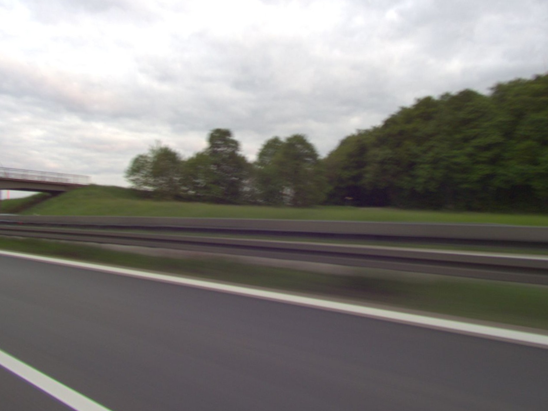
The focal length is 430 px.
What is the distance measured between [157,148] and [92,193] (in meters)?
12.3

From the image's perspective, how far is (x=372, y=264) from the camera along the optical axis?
22.6 ft

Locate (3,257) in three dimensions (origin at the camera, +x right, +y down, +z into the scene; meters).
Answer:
(-8.25, 1.54, 12.84)

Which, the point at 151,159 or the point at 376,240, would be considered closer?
the point at 376,240

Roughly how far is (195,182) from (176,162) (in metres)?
5.29

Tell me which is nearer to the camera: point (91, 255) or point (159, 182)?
point (91, 255)

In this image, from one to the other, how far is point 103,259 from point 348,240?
6.92m

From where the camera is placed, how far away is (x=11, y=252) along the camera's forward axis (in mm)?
14140

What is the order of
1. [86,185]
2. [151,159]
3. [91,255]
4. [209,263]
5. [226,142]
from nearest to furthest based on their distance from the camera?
1. [209,263]
2. [91,255]
3. [86,185]
4. [151,159]
5. [226,142]

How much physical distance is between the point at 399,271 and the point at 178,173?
6024cm

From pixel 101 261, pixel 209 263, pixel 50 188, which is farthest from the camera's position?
pixel 50 188

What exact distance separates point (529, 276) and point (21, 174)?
60.4 m

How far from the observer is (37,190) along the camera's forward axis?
2204 inches

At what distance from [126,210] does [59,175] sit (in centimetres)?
2087

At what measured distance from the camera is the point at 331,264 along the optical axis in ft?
24.2

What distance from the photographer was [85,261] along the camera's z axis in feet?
39.7

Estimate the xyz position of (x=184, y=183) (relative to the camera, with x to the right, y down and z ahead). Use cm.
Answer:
(-1407, -333, 6723)

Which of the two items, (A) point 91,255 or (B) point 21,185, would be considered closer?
(A) point 91,255

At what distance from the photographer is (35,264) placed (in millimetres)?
11004

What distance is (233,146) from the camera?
75640mm

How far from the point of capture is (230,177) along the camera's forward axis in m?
75.3

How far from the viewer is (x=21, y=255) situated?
13.2 m

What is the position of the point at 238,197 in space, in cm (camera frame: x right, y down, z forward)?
(-642, -148, 7690)
